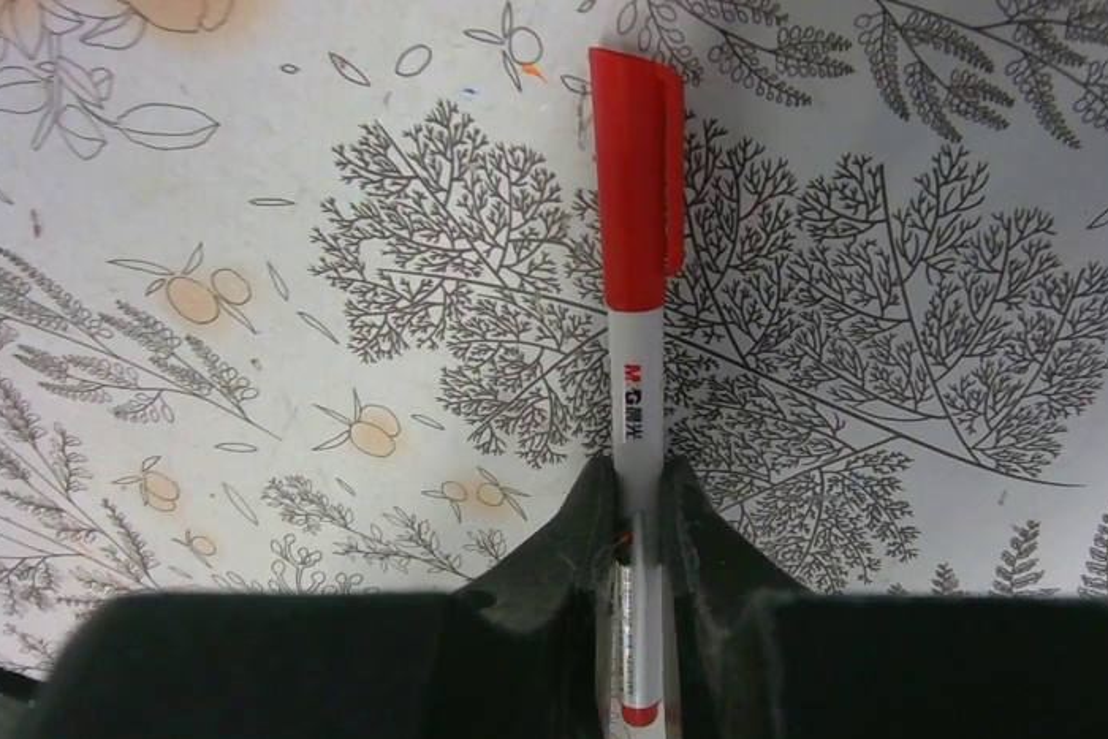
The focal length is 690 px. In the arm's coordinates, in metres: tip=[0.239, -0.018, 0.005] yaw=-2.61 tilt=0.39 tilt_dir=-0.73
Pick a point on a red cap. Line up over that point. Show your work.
Red cap: at (633, 83)
Where the gripper would land: (638, 471)
Gap right in the picture ≈ 0.002 m
Gap up in the picture ≈ 0.078 m
Picture right, in the arm's axes = (cos(yaw), sin(yaw)) = (cos(-2.61), sin(-2.61)) = (-0.862, -0.507)
Picture up, in the arm's axes = (-sin(yaw), cos(yaw)) = (0.507, -0.862)
Move = gap right × picture right + gap up × picture up = 0.002 × (-0.862, -0.507) + 0.078 × (0.507, -0.862) = (0.038, -0.068) m
Goal = tip + move = (0.239, -0.018) + (0.038, -0.068) = (0.277, -0.086) m
Distance to move = √(0.038² + (-0.068)²) = 0.078 m
Lined up before moving (within 0.02 m)? 0.078 ≥ 0.02, so no
